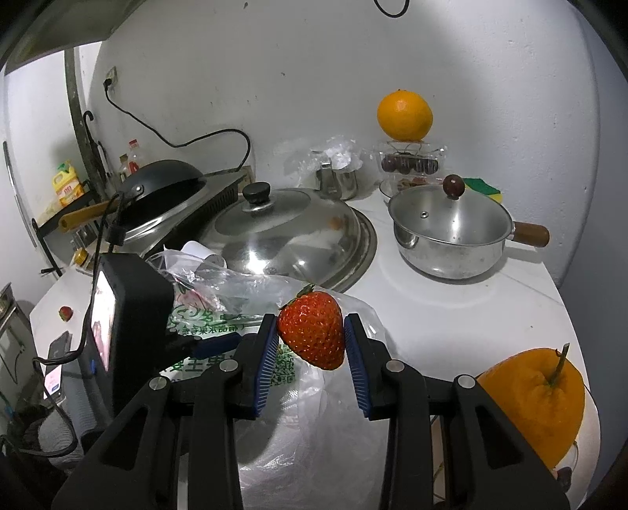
What's the distance to the strawberry at <312, 334> from the camera position?

10.7 centimeters.

At what distance from the camera does the worktop at <451, 313> appear?

21.8 centimeters.

What distance is the spot at <232, 404> from the camera at?

6.3 centimeters.

Answer this for the image: the spot at <261, 207> closer to the camera than the spot at <121, 149>? Reply YES or NO.

YES.

Say the depth of the spot at <456, 142>.

41.3 centimeters.

Camera-to-spot at <359, 226> range?

34.7 centimeters.

Which is closer: the spot at <310, 299>, the spot at <415, 396>?

The spot at <415, 396>.

